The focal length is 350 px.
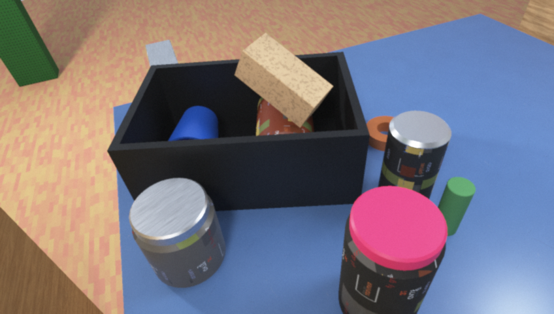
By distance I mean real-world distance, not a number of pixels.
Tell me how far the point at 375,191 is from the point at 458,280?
17.9 centimetres

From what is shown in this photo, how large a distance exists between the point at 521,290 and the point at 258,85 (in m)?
0.38

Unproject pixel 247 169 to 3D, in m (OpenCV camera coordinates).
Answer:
(-0.035, 0.015, 0.425)

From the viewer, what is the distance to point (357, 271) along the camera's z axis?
11.26 inches

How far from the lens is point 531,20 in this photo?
1169 millimetres

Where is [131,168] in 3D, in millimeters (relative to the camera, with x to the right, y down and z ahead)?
(-175, 14, 422)

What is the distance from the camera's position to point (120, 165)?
0.42m

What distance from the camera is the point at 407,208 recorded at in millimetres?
282

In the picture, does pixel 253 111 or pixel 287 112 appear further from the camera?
pixel 253 111

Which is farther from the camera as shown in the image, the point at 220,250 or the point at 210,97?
the point at 210,97

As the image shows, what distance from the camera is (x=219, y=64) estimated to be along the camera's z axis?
0.54m

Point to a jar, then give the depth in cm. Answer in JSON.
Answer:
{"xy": [178, 231], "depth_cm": 33.8}

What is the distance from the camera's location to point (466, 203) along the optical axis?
15.10 inches

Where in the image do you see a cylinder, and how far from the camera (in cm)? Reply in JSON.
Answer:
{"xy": [456, 201], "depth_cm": 38.3}

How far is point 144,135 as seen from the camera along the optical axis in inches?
19.00

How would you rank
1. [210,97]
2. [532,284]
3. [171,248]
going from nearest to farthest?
[171,248] → [532,284] → [210,97]

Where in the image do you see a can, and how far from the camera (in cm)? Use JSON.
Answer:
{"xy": [414, 151], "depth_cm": 37.7}

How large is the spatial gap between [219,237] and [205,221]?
0.135 feet

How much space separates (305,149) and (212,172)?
4.62 inches

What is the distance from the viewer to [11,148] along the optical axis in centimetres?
189.9
